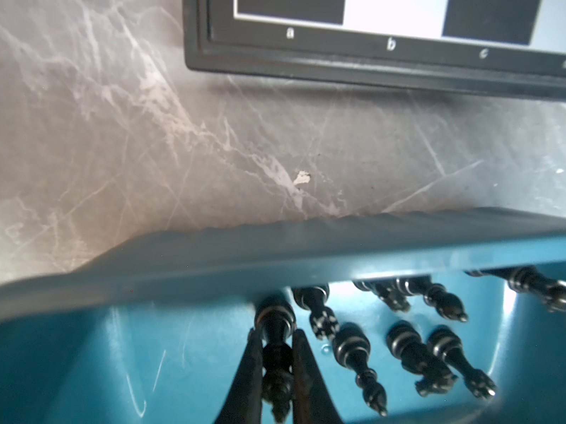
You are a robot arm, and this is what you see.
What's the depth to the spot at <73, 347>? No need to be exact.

The depth is 9 cm.

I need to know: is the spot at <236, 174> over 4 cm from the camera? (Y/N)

Y

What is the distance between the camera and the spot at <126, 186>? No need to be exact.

The camera is 10 cm from the spot at <126, 186>.

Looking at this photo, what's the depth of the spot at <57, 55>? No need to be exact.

9 cm or so.

